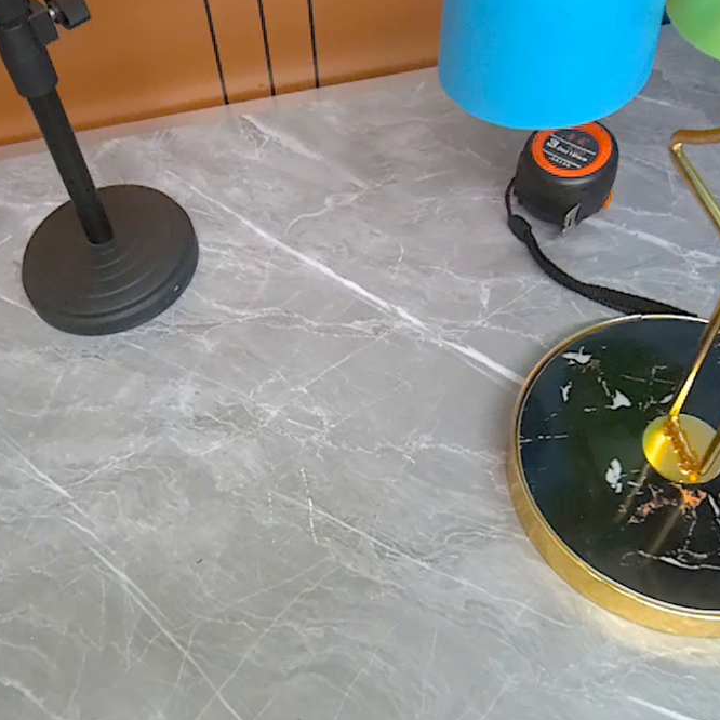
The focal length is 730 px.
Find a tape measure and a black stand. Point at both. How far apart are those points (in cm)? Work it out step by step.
Tape measure: pixel (567, 167), depth ≈ 41.8 cm
Black stand: pixel (112, 248), depth ≈ 44.4 cm
Offset in the image plane ≈ 27.1 cm
Depth offset = 44.4 − 41.8 = 2.6 cm
Distance = √(offset in the image plane² + depth offset²) = √(27.1² + 2.6²) = 27.2 cm
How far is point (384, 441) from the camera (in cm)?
38.1
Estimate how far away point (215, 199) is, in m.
0.490
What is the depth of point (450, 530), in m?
0.352
